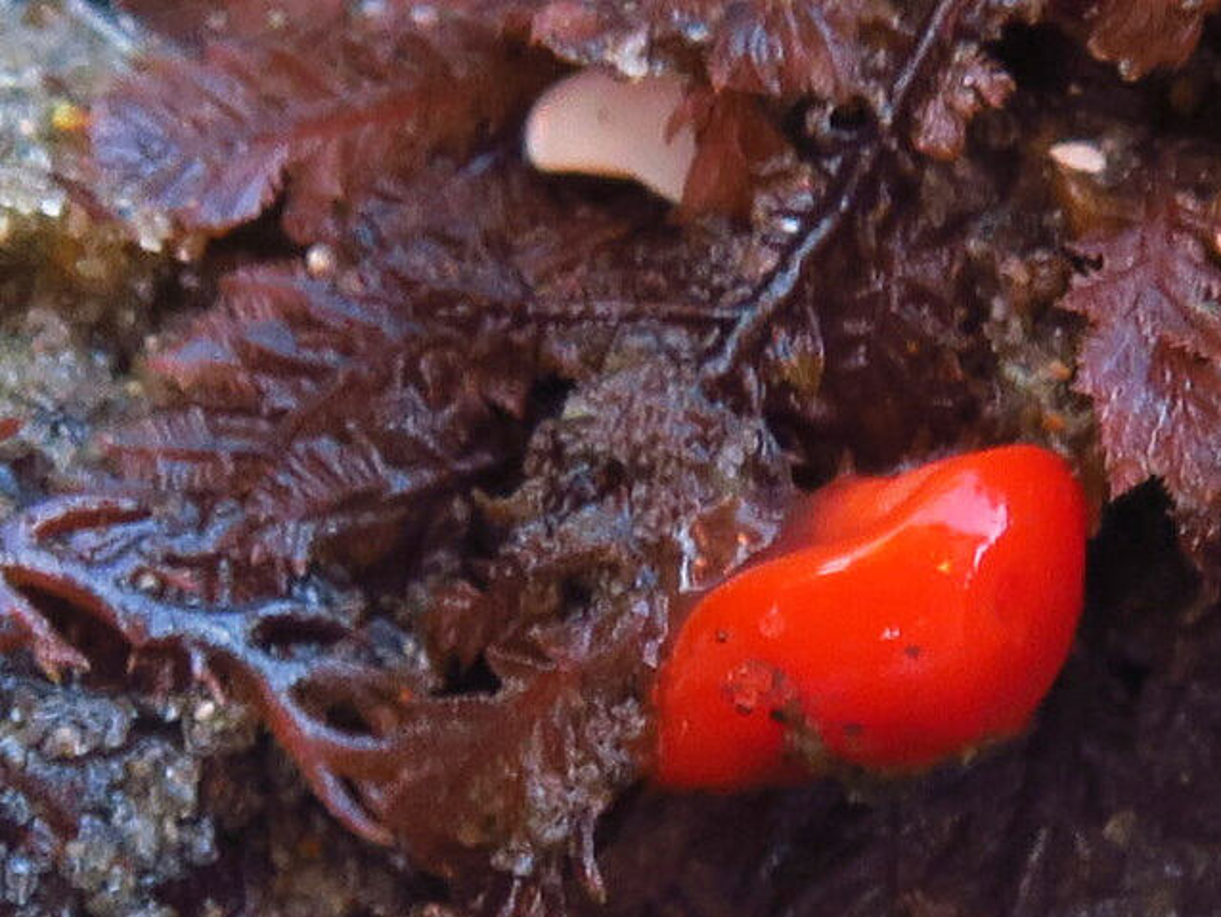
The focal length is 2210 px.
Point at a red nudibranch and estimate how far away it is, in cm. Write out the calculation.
Pixel: (879, 625)
Edges: (653, 762), (1086, 510)
Apparent size = sqrt((1086 - 653)**2 + (762 - 510)**2) = 501 px
Actual size ~ 1.4 cm
Distance from the camera = focal length * actual size / apparent size = 2210 * 1.4 / 501 = 6.2 cm
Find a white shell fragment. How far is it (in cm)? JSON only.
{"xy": [613, 129], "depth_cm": 6.3}
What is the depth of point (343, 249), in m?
0.063
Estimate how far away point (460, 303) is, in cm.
6.3
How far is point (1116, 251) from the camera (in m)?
0.060
